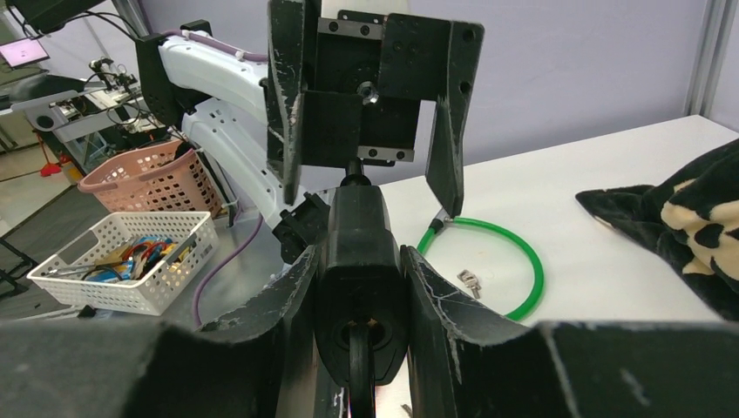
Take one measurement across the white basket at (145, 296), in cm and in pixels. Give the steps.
True span ~ 31.0 cm
Edge pixels: (41, 263), (205, 263)
Span in pixels = 205 - 41 = 164 px
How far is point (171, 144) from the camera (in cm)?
95.0
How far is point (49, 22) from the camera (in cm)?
66.4
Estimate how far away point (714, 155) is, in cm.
43.0
